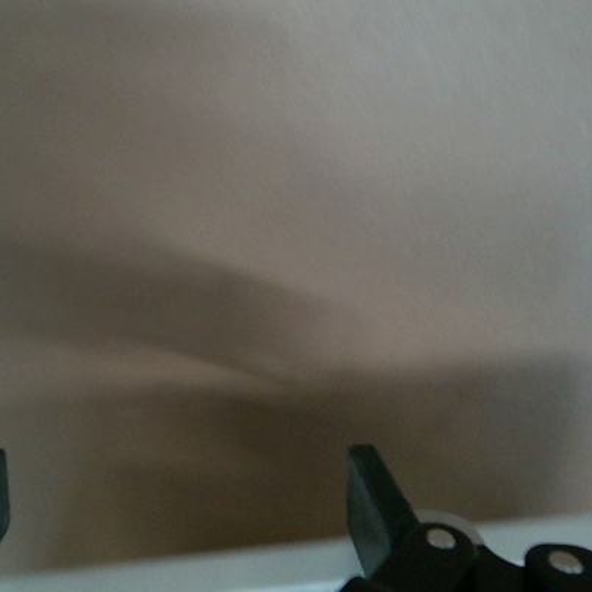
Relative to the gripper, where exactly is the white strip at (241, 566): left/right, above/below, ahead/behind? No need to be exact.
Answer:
right: 20 mm; down: 63 mm; forward: 44 mm
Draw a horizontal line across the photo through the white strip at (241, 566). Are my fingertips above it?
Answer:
yes
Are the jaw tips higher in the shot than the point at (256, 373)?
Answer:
no
